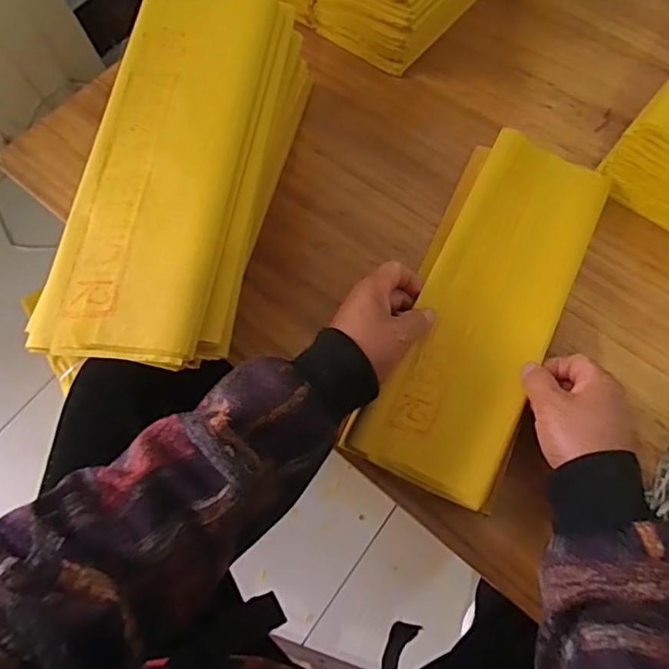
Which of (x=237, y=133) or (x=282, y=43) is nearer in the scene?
(x=237, y=133)

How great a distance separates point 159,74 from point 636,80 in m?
0.477

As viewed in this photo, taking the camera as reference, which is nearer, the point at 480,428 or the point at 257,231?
the point at 480,428

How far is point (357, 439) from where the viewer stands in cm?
42.3

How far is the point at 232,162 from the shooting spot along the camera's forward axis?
401mm

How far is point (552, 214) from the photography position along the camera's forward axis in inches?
18.00

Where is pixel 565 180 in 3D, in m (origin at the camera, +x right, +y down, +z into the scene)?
(0.206, -0.139, 0.467)

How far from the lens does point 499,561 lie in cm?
41.5

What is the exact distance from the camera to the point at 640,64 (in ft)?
1.812

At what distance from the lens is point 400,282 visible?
440mm

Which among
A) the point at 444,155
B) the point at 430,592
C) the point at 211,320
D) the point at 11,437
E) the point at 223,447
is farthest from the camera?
the point at 11,437

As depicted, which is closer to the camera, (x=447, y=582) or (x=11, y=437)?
(x=447, y=582)

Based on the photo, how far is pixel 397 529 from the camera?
2.829 ft

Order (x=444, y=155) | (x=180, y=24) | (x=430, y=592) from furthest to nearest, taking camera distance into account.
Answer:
(x=430, y=592), (x=444, y=155), (x=180, y=24)

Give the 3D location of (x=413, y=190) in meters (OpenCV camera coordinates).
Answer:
(0.080, -0.145, 0.531)

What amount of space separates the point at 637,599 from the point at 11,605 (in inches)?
11.94

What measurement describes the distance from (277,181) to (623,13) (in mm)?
451

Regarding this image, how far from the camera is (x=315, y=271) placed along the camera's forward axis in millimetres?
506

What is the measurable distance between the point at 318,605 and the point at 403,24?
2.507 feet

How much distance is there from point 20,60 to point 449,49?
892 millimetres

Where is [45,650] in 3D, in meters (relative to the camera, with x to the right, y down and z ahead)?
(-0.123, 0.134, 0.259)

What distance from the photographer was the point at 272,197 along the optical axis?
1.736 feet

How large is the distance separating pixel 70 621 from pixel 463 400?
274 millimetres
